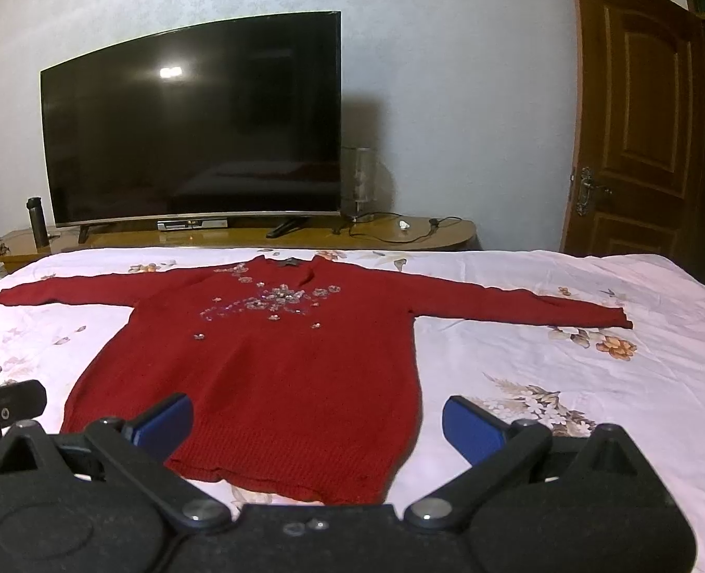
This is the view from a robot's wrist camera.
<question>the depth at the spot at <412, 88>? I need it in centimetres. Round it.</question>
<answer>It's 132 centimetres away.</answer>
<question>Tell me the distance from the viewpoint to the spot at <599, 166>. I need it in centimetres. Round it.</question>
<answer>127 centimetres from the camera.</answer>
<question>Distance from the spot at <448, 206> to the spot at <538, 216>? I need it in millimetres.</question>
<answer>About 420 millimetres.</answer>
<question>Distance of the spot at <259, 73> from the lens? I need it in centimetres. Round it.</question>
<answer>The camera is 106 centimetres from the spot at <259, 73>.</answer>
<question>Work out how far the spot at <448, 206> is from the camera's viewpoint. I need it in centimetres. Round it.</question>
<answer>151 centimetres from the camera.</answer>
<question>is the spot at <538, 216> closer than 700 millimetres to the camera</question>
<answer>no</answer>
